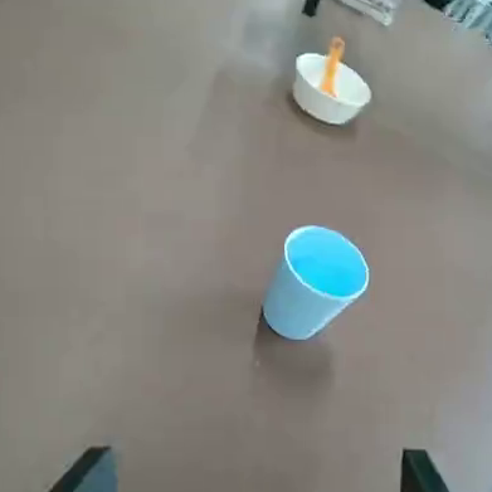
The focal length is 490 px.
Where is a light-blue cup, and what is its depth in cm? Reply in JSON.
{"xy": [322, 274], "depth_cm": 44.5}
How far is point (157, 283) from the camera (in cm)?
43.5
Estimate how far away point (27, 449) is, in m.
0.316
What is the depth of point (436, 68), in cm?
105.8
